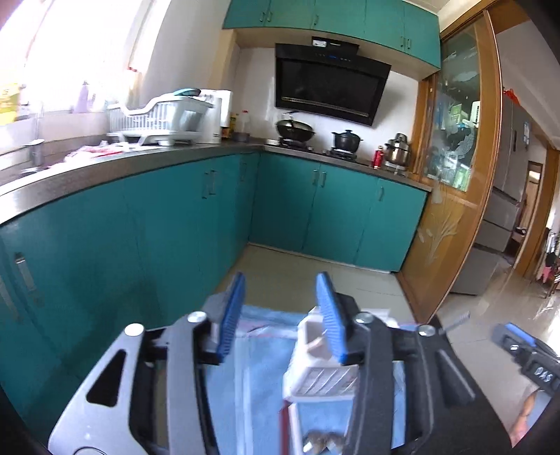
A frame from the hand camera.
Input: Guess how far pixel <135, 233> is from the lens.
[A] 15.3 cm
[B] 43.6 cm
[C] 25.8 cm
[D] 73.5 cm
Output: [B]
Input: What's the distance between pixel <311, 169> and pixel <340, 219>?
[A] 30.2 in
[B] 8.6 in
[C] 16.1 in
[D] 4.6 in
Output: [C]
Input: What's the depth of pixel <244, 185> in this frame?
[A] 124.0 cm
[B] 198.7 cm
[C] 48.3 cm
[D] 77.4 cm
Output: [A]
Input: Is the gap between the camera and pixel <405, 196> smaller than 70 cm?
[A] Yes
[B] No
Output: [B]
